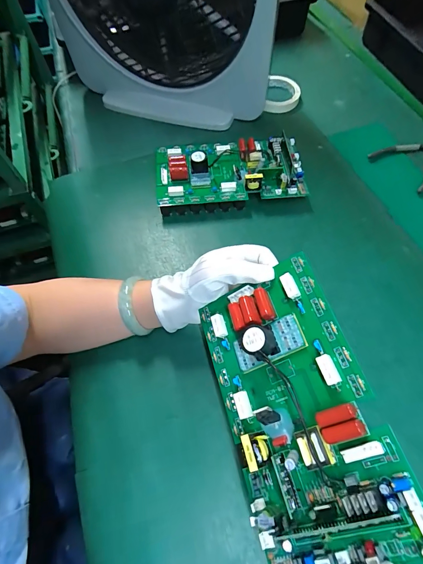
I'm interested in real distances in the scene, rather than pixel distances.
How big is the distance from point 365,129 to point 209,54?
30.6cm

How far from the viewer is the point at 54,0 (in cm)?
48.0

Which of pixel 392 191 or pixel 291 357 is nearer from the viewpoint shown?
pixel 291 357

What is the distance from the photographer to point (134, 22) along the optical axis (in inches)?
20.44

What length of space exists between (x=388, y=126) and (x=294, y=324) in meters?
0.506

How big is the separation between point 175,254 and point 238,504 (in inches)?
12.25

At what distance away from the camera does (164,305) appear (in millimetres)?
328

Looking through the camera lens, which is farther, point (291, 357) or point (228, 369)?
point (228, 369)

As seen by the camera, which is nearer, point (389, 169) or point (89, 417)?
point (89, 417)

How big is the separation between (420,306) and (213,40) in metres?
0.494

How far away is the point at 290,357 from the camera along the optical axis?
269 mm

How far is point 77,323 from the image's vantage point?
1.191 ft

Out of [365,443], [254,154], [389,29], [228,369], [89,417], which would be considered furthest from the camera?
[389,29]

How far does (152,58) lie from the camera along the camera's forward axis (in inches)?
21.48

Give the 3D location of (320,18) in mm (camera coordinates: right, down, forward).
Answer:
(264, -633, 742)

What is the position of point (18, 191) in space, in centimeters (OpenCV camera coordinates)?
(-30.3, -14.2, 49.9)

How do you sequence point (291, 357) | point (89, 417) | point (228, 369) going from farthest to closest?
point (89, 417), point (228, 369), point (291, 357)

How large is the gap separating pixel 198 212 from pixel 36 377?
363mm

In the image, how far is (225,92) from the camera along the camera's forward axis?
544 millimetres

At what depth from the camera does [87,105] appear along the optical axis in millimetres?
605

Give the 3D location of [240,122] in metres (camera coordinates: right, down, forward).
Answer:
(0.055, -0.296, 0.577)

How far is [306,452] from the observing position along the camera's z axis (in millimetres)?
226

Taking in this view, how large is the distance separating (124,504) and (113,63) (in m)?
0.653
